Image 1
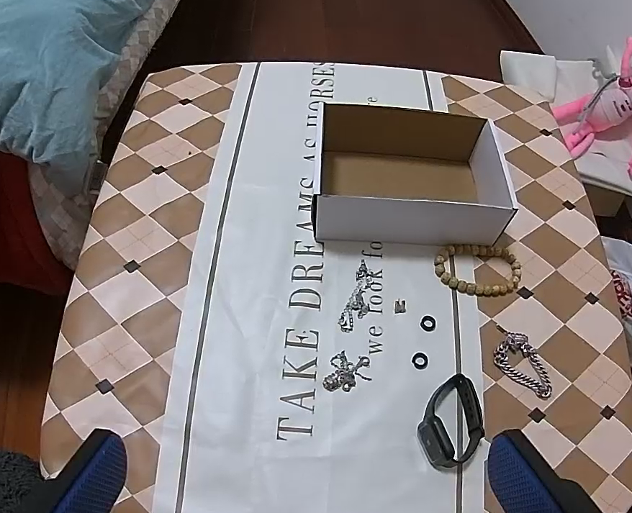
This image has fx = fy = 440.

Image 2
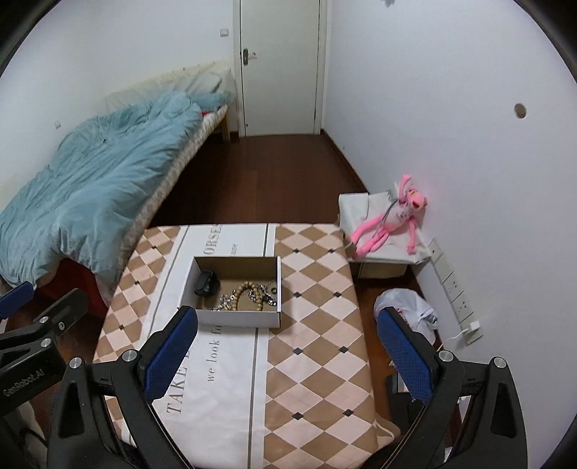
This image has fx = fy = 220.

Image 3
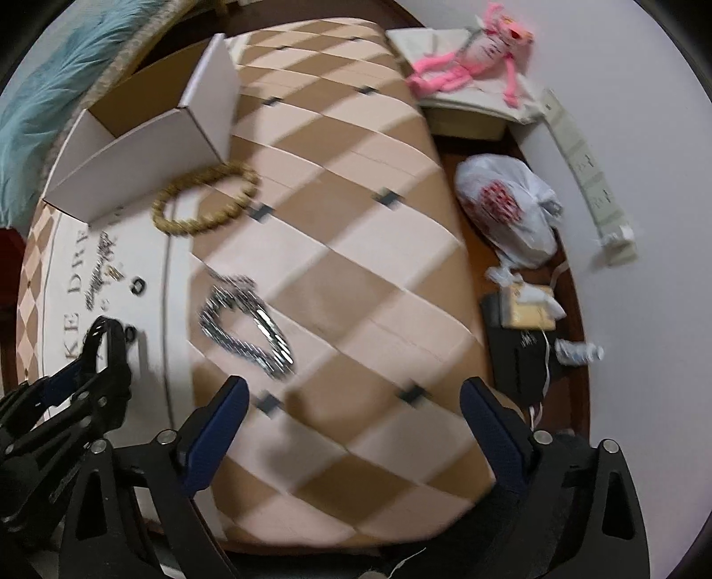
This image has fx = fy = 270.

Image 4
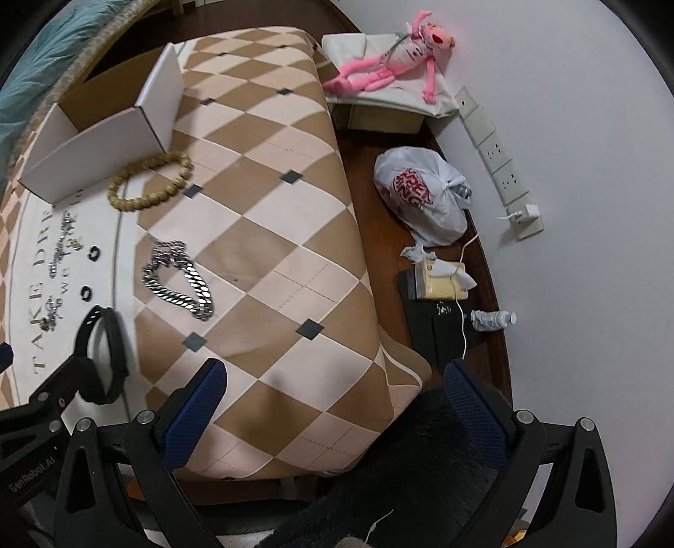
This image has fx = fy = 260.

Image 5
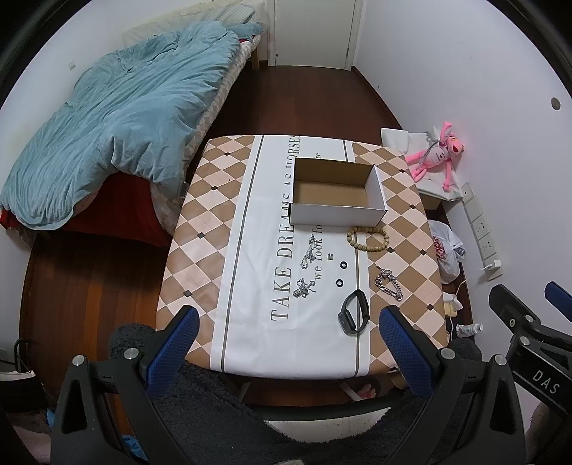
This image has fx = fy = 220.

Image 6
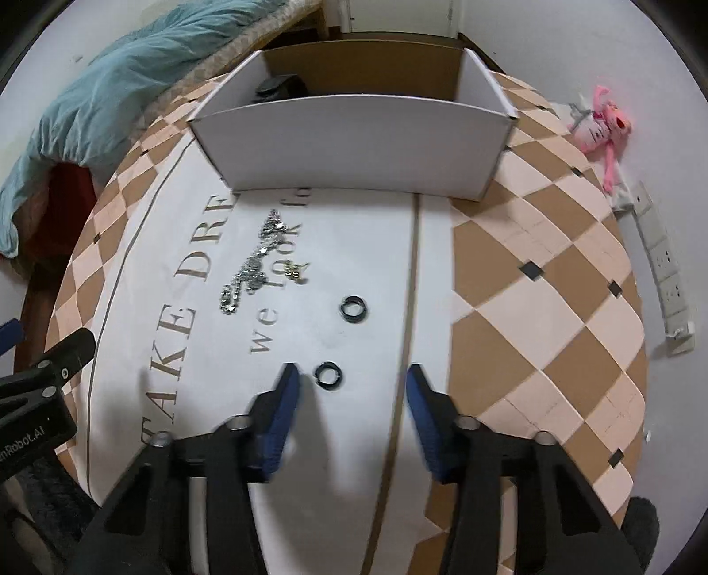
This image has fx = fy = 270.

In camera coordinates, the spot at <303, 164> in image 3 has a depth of 17.2 centimeters.
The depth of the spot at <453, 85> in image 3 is 48.1 centimeters.
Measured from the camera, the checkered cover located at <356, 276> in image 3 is 15.8 centimeters away.
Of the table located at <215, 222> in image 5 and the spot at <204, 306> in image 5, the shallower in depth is the spot at <204, 306> in image 5.
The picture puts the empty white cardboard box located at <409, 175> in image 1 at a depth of 46.2 centimeters.
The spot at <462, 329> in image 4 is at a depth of 63.5 centimeters.
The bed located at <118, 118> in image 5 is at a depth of 36.5 centimeters.
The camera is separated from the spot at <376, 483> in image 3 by 13.8 centimeters.
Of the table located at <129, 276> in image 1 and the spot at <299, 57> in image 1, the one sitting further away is the spot at <299, 57> in image 1.
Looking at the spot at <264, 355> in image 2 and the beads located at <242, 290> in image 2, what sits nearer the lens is the spot at <264, 355> in image 2.
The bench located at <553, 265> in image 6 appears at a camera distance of 13.9 centimeters.
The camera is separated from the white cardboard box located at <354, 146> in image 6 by 13.3 centimeters.
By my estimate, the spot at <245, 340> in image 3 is 15.3 centimeters from the camera.
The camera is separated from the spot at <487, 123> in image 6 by 10.0 centimeters.
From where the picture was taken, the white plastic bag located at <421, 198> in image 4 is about 53.1 centimeters away.
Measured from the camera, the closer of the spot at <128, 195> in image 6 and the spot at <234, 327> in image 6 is the spot at <234, 327> in image 6.
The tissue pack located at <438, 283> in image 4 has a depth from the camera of 59.1 centimeters.
